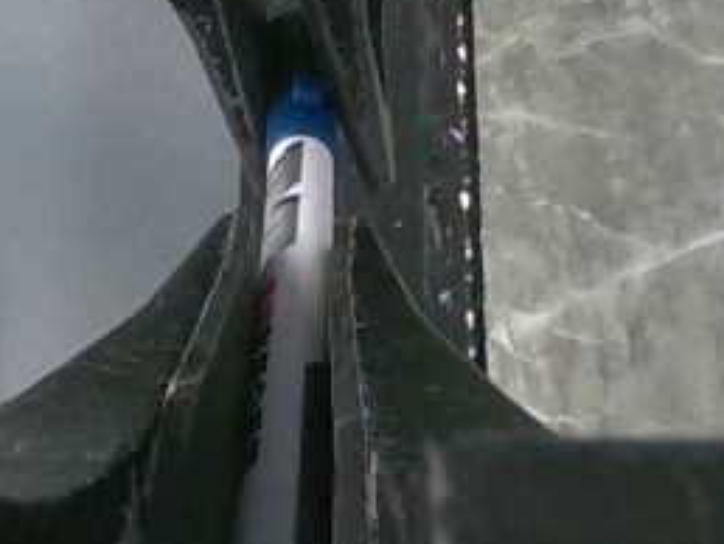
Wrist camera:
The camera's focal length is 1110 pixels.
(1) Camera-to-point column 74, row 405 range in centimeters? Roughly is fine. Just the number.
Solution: 9
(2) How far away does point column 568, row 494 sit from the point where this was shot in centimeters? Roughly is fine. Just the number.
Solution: 3
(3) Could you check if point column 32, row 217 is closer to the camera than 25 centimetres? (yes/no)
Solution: no
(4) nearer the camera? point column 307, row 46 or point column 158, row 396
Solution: point column 158, row 396
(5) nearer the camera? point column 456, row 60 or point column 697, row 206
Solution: point column 697, row 206
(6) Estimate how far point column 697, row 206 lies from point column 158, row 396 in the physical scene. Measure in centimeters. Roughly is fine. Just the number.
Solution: 24
